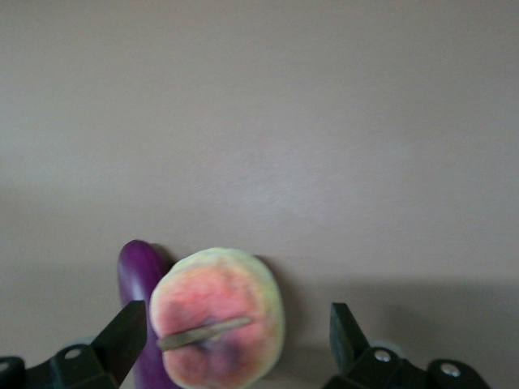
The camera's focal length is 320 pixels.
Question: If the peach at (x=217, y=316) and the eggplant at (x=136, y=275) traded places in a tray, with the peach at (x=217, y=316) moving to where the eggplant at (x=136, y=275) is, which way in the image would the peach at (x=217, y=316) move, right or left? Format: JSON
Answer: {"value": "left"}

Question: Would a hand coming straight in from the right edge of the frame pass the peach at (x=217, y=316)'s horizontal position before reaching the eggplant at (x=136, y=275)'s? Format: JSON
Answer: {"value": "yes"}

